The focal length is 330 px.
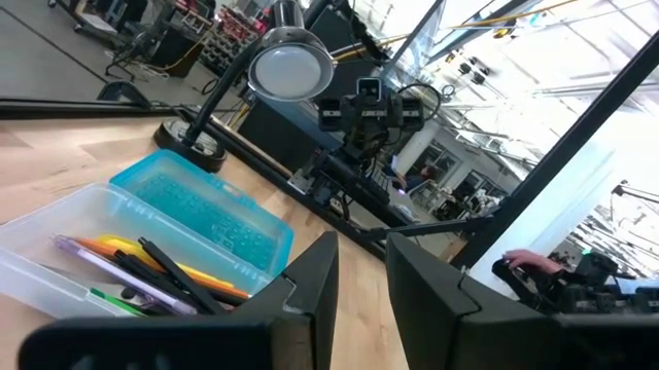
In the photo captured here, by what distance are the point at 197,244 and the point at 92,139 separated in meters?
0.28

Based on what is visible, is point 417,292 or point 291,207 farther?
point 291,207

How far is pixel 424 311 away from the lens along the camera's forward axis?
0.241ft

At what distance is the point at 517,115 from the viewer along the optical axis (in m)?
4.27

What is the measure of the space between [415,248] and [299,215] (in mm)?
700

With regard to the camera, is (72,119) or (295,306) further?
(72,119)

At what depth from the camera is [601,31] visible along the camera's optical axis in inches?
137.33

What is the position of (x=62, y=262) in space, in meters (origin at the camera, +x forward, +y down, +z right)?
(0.277, 0.063, -0.227)

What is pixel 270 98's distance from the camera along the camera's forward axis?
0.61 metres

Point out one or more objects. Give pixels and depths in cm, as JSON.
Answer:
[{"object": "orange pencil", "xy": [110, 249], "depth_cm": 32.3}, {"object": "green marker", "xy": [117, 298], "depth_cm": 28.8}]

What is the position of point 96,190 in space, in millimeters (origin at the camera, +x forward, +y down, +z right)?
(368, 3, -263)

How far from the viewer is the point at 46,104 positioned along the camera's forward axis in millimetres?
496

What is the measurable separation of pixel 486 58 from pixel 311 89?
443.7 cm

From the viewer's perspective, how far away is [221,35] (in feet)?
12.18

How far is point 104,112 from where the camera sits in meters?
0.62

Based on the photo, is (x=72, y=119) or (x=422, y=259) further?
(x=72, y=119)

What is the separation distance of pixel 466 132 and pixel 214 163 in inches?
169.74

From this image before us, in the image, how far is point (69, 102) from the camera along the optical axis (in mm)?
548
